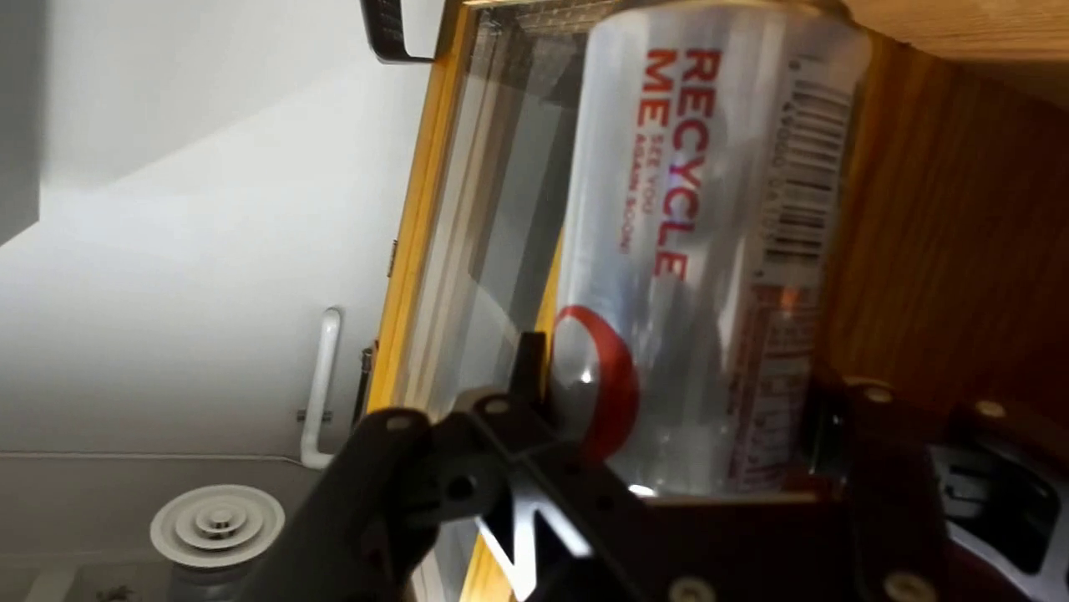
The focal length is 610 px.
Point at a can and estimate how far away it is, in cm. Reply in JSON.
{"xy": [721, 80], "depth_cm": 10.6}
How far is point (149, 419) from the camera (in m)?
2.721
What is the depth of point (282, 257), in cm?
259.8
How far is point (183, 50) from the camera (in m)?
2.178
